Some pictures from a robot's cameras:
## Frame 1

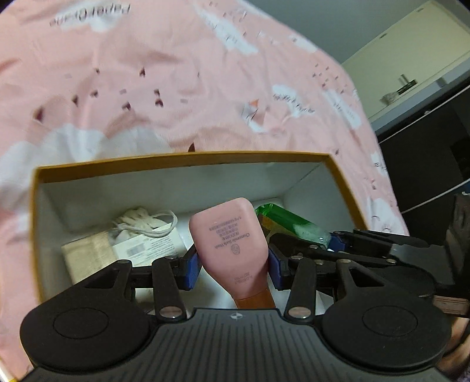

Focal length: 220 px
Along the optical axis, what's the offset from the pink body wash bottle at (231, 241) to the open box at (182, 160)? ~1.3 in.
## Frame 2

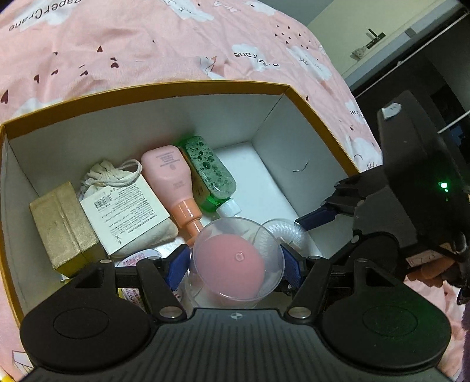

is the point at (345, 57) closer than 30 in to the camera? No.
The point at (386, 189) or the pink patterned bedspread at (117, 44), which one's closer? The point at (386, 189).
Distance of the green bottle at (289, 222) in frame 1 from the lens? ~7.7 in.
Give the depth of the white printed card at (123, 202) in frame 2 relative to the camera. ~7.0 in.
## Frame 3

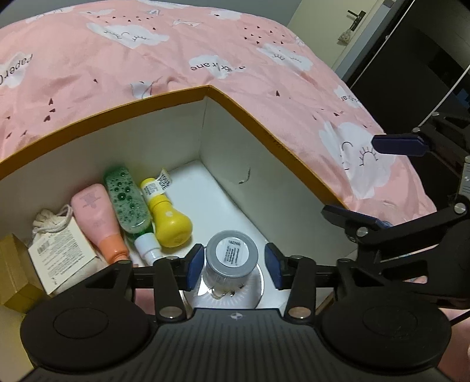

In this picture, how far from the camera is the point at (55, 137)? ~5.1 in.
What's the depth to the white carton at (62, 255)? ~6.0 in.
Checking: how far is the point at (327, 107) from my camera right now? ~20.9 in.
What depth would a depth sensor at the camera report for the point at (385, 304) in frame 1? ~2.1 in.
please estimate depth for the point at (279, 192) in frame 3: ~8.0 in.
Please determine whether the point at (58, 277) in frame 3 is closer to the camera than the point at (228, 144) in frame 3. Yes.
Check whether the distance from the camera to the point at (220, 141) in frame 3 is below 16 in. Yes.
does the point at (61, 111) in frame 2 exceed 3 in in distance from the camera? Yes.
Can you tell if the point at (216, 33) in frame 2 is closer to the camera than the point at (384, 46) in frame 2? Yes.
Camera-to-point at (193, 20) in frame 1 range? ~13.3 in.
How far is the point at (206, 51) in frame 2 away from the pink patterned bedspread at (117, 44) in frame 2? ~7.0 in.
